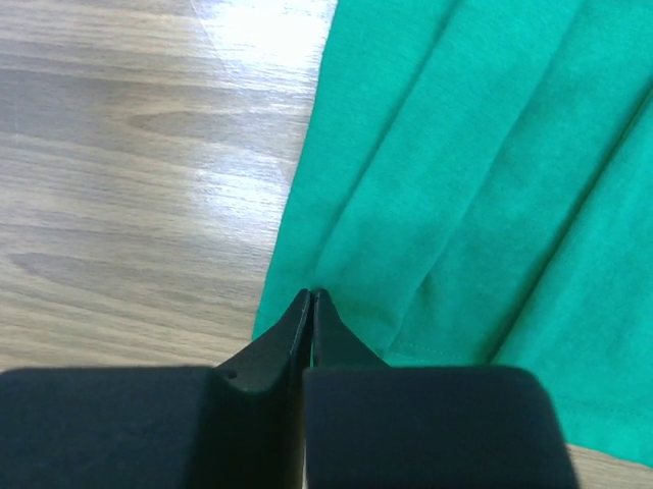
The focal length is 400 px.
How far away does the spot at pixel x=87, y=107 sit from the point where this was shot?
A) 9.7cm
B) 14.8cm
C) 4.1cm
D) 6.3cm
B
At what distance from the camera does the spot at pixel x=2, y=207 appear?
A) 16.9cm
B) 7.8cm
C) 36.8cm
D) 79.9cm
A
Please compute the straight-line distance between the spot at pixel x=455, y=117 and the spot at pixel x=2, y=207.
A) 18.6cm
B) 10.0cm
A
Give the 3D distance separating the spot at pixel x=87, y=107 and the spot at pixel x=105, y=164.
2.1cm
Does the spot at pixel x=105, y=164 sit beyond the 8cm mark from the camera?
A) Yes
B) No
A
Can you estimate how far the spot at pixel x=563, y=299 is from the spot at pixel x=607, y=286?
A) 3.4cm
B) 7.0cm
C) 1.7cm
C
